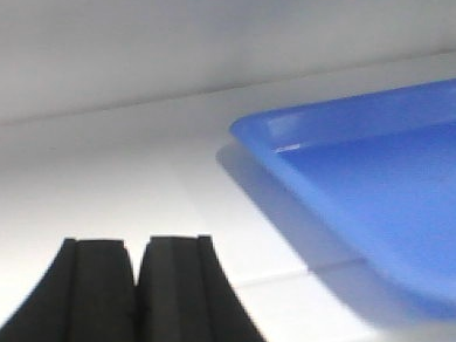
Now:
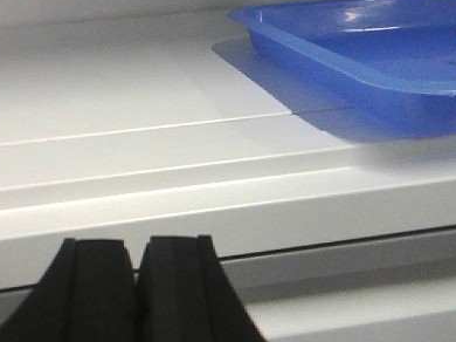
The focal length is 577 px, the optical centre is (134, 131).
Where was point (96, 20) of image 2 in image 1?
[96, 108]
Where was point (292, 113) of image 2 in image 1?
[307, 269]
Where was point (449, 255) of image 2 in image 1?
out of view
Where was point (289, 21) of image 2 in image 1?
[294, 128]
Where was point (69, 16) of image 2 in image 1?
[69, 107]
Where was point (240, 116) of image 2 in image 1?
[253, 277]
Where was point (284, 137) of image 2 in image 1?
[302, 315]
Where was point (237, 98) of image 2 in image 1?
[248, 245]
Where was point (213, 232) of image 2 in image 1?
out of view
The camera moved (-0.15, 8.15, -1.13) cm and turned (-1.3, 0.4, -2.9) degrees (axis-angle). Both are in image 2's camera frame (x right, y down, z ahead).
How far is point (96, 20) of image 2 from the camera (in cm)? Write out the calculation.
Same point in image 1: (96, 108)
Lens distortion: small
With the camera's turn undone = (96, 108) rotated by (1.3, -0.4, 2.9) degrees = (93, 93)
Disparity in y = 93 - 20 = 73 px
Pixels from centre = 93 - 131 = -38 px
Depth = (focal length · move down - pixels from centre · move ahead) / disparity = (577 · 8.15 - (-38) · (-1.13)) / 73 = (4702.55 - 42.94) / 73 = 4659.61 / 73 = 63.8 cm
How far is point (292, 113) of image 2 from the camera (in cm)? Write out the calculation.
Same point in image 1: (307, 269)
Lens distortion: small
With the camera's turn undone = (307, 269) rotated by (1.3, -0.4, 2.9) degrees = (295, 263)
Disparity in y = 263 - 113 = 150 px
Pixels from centre = 263 - 131 = 132 px
Depth = (focal length · move down - pixels from centre · move ahead) / disparity = (577 · 8.15 - 132 · (-1.13)) / 150 = (4702.55 - (-149.16)) / 150 = 4851.71 / 150 = 32.3 cm
